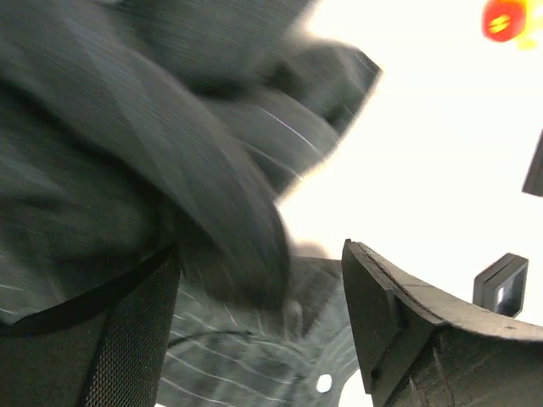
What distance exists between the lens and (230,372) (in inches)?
7.71

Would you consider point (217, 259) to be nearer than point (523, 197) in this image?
Yes

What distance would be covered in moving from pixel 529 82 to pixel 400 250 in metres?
0.207

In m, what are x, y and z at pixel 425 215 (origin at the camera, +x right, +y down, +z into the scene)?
(0.125, 0.010, 0.299)

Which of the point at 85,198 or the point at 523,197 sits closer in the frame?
the point at 85,198

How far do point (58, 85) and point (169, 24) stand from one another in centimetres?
4.5

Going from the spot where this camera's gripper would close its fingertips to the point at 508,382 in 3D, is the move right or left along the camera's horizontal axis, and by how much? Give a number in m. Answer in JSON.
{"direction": "right", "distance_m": 0.038}

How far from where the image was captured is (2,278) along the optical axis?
127 mm

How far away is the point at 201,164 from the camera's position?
13.3 cm

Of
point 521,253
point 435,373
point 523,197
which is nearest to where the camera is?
point 435,373

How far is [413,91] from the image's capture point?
255 mm

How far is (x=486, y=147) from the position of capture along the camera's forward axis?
32.4cm

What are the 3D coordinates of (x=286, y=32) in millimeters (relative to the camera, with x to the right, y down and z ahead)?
(6, -72, 154)

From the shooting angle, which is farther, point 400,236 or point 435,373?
point 400,236

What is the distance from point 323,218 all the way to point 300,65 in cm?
10.1

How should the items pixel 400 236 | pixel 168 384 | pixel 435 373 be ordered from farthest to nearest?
1. pixel 400 236
2. pixel 168 384
3. pixel 435 373

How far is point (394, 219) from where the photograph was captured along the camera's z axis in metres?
0.277

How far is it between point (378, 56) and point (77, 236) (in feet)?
0.650

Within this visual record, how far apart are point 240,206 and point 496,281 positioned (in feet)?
1.115

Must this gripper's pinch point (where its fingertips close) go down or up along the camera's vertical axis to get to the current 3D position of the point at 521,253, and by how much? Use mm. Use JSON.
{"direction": "down", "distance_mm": 38}

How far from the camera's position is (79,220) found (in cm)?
13.3

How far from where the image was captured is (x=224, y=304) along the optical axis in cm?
16.0

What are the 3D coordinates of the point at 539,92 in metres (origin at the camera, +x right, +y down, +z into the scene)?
(0.257, -0.106, 0.353)

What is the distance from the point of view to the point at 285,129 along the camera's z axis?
0.518ft

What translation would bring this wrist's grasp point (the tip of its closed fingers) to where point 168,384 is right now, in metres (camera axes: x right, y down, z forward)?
(-0.048, 0.069, 0.028)

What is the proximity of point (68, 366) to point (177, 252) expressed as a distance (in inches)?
3.13

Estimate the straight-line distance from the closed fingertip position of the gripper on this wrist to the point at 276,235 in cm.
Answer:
0.8
